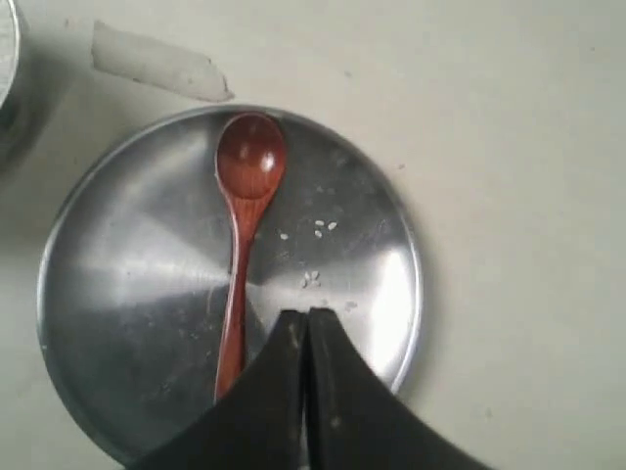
camera depth of the plate near x=136, y=295 - 10.4 inches.
the spot at pixel x=127, y=206 → the plate near x=136, y=295 length - 1.9 inches.
the spot at pixel x=345, y=163 z-depth - 11.3 inches.
Euclidean distance the spoon near x=249, y=187 to the spot at pixel x=616, y=187 - 9.5 inches.
closer to viewer the spot at pixel x=71, y=280 vs the spot at pixel x=616, y=187 - The spot at pixel x=71, y=280.
the spoon near x=249, y=187 distance from viewpoint - 11.1 inches.
the spot at pixel x=347, y=197 distance to camera - 11.3 inches.
relative depth the spot at pixel x=275, y=65 wrt the spot at pixel x=127, y=206 - 1.7 inches.
